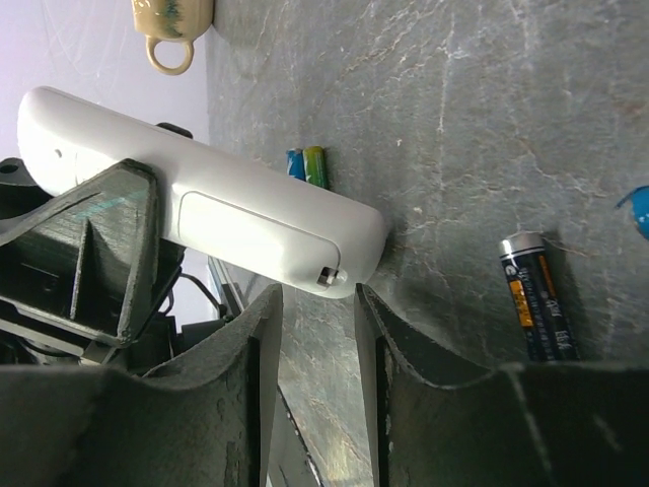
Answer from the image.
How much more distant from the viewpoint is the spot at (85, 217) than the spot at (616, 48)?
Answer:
7.1 centimetres
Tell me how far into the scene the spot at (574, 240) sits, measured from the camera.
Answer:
8.4 centimetres
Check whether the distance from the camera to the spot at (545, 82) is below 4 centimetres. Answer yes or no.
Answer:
no
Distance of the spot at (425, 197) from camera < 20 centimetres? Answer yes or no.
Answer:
yes
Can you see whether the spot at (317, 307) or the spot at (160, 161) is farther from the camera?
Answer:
the spot at (317, 307)
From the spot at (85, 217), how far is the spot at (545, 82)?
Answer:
15.1 centimetres
